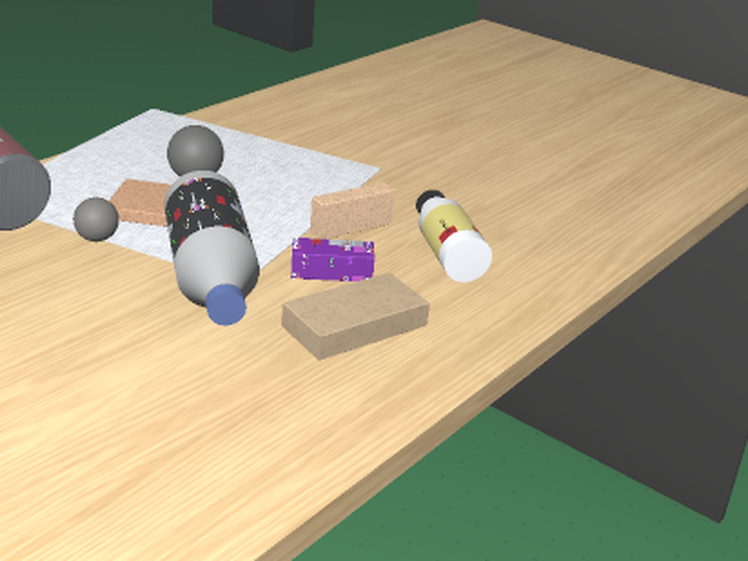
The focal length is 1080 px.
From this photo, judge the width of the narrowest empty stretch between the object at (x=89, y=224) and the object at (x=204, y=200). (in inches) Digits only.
1.6
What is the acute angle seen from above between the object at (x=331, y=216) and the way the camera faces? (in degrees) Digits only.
54
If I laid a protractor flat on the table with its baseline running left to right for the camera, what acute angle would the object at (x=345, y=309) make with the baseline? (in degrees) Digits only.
35
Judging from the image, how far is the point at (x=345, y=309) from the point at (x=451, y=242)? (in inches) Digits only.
5.3
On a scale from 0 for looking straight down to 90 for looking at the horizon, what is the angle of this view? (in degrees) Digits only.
60
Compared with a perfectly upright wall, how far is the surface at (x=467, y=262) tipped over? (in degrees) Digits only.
0
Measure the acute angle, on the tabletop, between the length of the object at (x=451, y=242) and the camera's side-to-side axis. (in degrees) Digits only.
76
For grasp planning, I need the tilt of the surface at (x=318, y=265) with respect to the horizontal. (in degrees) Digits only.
90
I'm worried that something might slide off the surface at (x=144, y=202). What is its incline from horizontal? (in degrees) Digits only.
1
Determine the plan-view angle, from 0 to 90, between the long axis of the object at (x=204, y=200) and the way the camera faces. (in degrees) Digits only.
17
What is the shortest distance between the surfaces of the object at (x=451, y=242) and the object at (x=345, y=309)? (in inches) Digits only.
2.1
